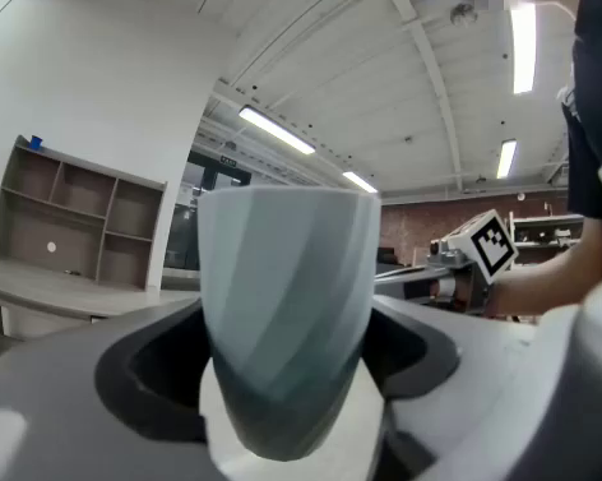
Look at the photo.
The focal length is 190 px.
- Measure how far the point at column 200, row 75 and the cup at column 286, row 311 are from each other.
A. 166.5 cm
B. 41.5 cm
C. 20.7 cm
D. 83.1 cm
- A
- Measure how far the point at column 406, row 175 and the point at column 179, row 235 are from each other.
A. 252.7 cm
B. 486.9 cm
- B
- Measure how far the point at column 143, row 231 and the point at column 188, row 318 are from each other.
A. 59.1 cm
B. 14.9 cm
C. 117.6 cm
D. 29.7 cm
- C
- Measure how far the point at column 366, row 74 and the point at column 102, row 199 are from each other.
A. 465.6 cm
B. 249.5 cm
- B
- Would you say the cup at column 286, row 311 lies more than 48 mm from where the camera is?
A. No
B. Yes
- B
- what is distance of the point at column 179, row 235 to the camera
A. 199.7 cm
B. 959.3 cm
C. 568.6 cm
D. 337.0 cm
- D
